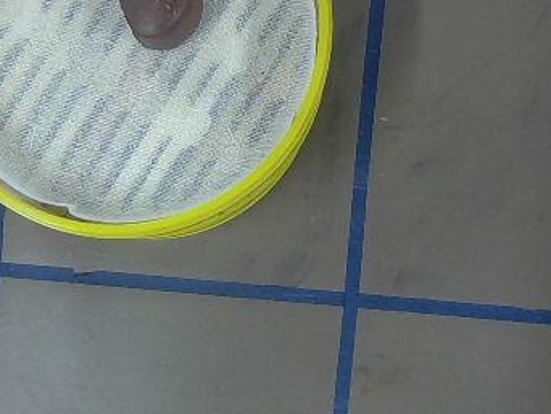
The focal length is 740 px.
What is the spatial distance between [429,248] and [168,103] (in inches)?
7.93

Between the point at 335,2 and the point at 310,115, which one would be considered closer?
the point at 310,115

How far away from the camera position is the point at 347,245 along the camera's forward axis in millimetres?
503

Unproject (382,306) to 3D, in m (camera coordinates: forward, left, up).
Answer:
(0.501, -0.073, -0.068)

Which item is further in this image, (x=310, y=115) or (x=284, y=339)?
(x=284, y=339)

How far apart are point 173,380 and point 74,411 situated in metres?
0.070

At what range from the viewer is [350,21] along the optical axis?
50.8 centimetres

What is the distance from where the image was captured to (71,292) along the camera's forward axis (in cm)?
50.5

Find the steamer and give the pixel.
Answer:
(94, 131)

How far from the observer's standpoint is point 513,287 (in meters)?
0.500

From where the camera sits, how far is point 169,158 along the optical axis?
0.423 metres

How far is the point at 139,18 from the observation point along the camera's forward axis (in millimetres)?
402

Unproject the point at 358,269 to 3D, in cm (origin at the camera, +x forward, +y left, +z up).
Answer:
(50.2, -5.6, -4.3)

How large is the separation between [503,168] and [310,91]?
17.5cm

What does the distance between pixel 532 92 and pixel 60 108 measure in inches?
12.07

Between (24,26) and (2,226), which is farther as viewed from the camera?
(2,226)

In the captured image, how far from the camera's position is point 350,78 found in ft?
1.664

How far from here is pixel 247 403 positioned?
19.68 inches
